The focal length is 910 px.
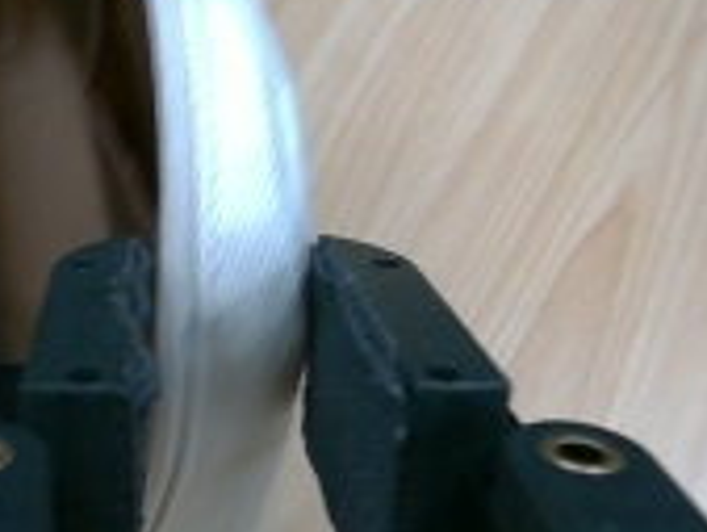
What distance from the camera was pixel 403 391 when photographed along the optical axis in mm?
83

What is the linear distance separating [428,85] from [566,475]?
193 mm

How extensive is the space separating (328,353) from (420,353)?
0.02m

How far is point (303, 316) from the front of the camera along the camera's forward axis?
114mm

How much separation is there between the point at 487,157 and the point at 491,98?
22 mm

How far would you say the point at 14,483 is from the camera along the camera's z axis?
67mm

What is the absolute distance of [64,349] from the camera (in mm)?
83

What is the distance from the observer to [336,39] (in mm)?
269

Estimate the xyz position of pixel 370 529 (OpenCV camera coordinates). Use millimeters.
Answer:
(1, 26, 89)

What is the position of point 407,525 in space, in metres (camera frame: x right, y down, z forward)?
(0.005, 0.024, 0.085)

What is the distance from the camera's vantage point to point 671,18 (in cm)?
28.4

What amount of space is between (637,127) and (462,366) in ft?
0.61

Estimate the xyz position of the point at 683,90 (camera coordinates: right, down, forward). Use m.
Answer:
(0.084, -0.045, 0.265)

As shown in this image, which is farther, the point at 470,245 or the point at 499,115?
the point at 499,115

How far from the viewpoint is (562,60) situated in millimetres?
270

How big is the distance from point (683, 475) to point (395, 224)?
83 millimetres

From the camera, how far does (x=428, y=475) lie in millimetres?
83

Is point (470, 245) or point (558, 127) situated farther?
point (558, 127)

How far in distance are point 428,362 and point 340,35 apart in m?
0.20

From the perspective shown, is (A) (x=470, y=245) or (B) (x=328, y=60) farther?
(B) (x=328, y=60)

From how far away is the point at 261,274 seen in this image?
105mm
